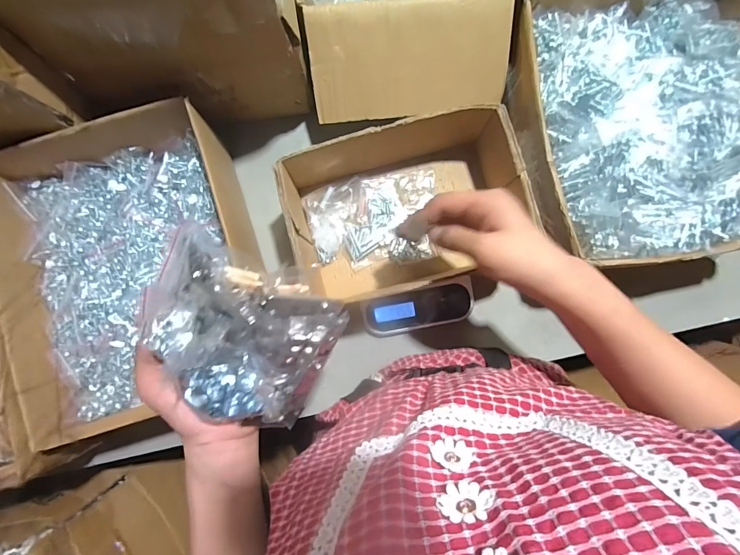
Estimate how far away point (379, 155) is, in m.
0.372
